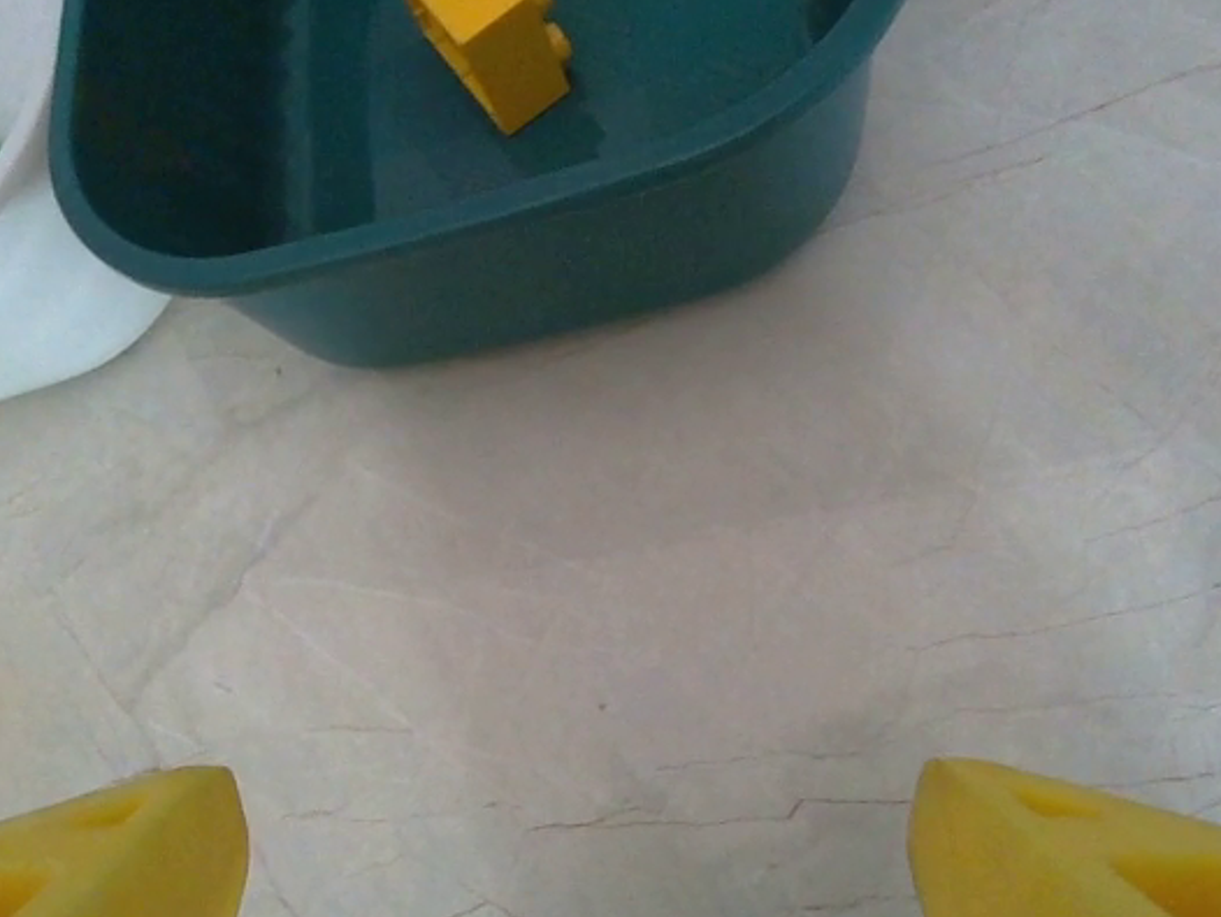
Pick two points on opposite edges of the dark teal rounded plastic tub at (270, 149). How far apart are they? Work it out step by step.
True size ≈ 15.3 cm
Opposite edges: (52, 136), (860, 136)
Size in pixels = 860 - 52 = 808 px
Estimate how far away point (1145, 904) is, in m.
0.06
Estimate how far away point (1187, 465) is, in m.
0.16
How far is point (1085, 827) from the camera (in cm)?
7.3
